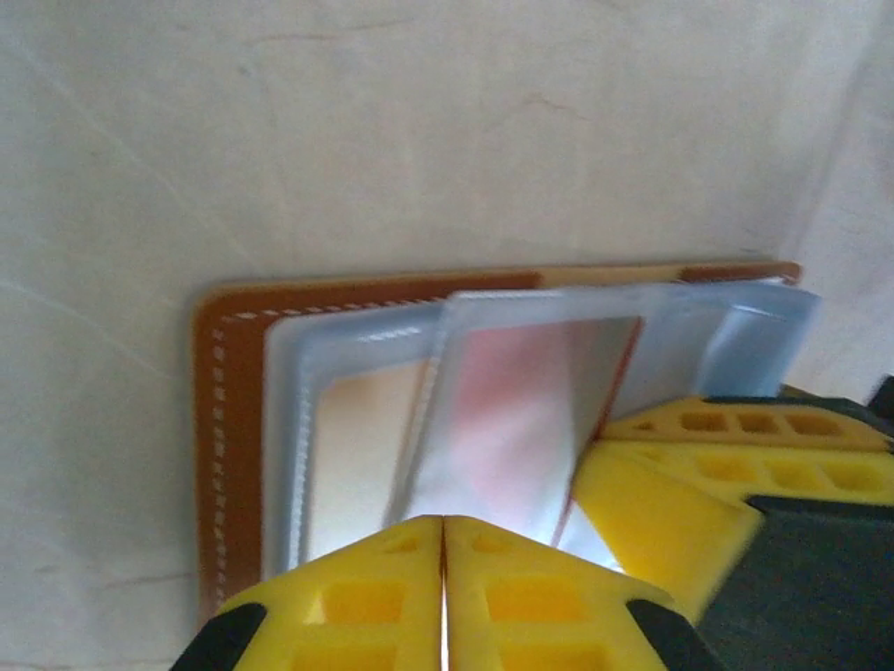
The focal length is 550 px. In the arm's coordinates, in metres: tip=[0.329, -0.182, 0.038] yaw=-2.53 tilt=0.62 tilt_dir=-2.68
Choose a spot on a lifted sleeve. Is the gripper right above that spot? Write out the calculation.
Lifted sleeve: at (510, 406)
Where the gripper would land: (396, 490)
Gap right in the image ≈ 0.025 m
Gap up in the image ≈ 0.009 m
Image right, in the arm's axes = (cos(yaw), sin(yaw)) = (cos(-2.53), sin(-2.53)) = (-0.819, -0.574)
Image up, in the arm's axes = (-sin(yaw), cos(yaw)) = (0.574, -0.819)
Move = gap right * image right + gap up * image up = 0.025 * (-0.819, -0.574) + 0.009 * (0.574, -0.819) = (-0.015, -0.022) m
New position = tip + move = (0.329, -0.182) + (-0.015, -0.022) = (0.314, -0.204) m
Length of the move = sqrt((-0.015)^2 + (-0.022)^2) = 0.027 m
Lined up (within 0.02 m)? 0.027 >= 0.02, so no
